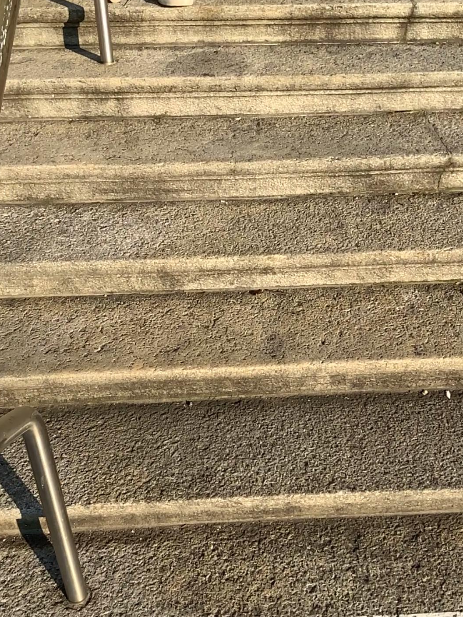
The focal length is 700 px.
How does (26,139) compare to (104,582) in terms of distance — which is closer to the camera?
(104,582)

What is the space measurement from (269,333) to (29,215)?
0.80 m

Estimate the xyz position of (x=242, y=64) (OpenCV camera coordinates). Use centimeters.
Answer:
(4, -83, 238)

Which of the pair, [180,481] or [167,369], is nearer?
[180,481]

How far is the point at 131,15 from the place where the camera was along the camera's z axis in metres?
2.45

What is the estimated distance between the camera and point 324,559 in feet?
5.22

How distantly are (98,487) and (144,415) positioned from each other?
26cm

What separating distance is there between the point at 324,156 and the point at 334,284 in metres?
0.43

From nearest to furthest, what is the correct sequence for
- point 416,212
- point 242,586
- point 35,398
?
point 242,586
point 35,398
point 416,212

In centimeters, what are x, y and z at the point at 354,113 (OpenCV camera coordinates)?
(40, -63, 228)

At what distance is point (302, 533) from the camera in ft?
5.43

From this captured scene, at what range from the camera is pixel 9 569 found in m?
1.60

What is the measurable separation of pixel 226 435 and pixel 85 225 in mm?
759

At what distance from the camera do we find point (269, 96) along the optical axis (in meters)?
2.25

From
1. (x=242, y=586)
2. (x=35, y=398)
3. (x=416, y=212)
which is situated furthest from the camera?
(x=416, y=212)

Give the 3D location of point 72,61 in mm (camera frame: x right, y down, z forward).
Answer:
(-527, -820, 2342)

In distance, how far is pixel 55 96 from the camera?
2305 millimetres

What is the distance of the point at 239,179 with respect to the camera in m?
2.13

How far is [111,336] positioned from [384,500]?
806mm

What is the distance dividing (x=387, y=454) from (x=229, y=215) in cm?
85

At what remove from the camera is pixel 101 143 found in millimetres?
2195

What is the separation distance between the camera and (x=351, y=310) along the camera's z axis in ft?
6.34

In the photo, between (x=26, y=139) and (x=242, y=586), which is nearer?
(x=242, y=586)
